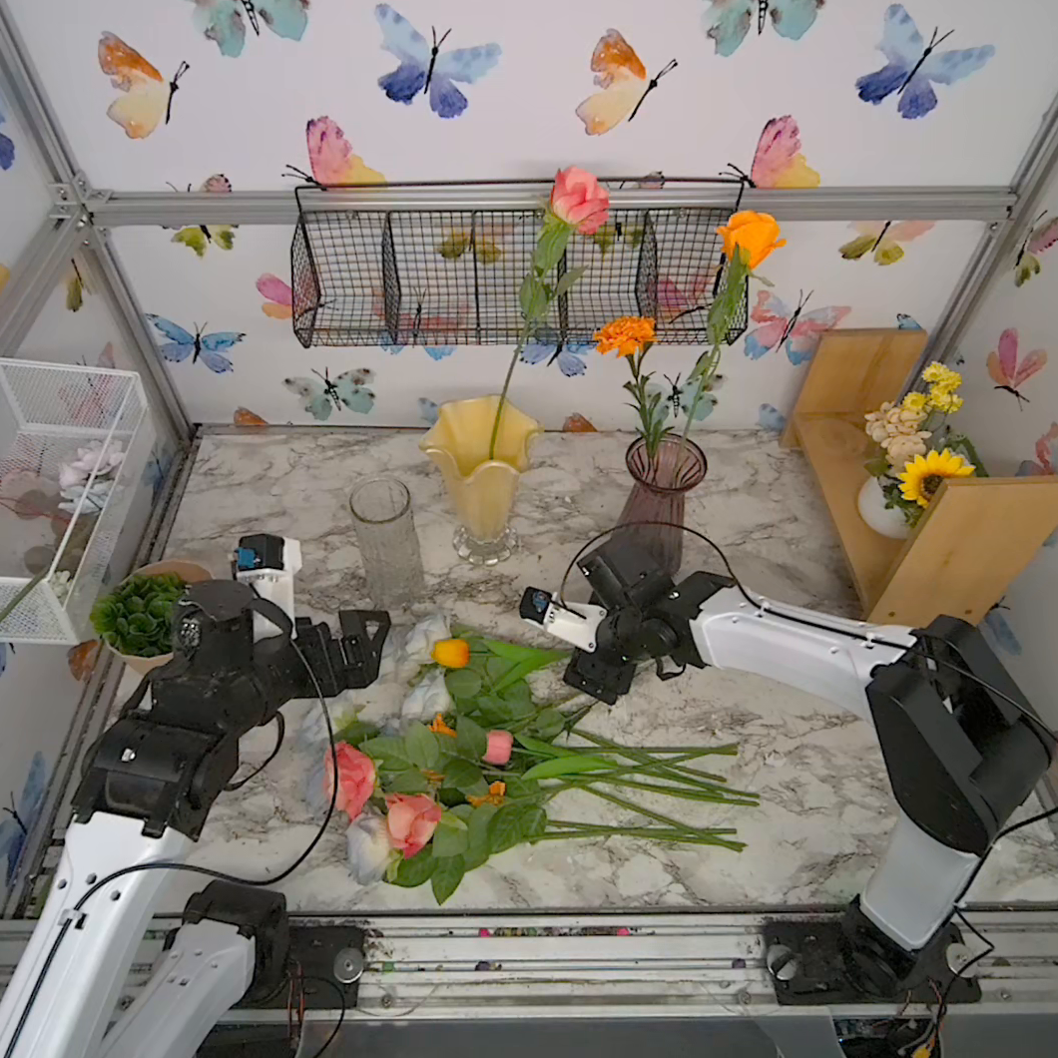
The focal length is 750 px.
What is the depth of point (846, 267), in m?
1.04
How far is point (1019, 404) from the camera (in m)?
0.99
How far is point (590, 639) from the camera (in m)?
0.83
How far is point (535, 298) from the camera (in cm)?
88.9
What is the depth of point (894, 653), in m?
0.51
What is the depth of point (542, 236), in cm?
87.2
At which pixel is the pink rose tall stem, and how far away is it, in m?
(581, 203), 0.812 m
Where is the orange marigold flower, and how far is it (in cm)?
(626, 335), 84.3 cm
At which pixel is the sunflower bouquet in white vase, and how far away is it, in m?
(910, 462), 0.837 m
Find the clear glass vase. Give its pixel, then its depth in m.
(381, 506), 0.951 m
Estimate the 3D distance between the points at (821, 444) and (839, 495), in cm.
10.2
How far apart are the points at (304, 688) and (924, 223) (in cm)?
96.8
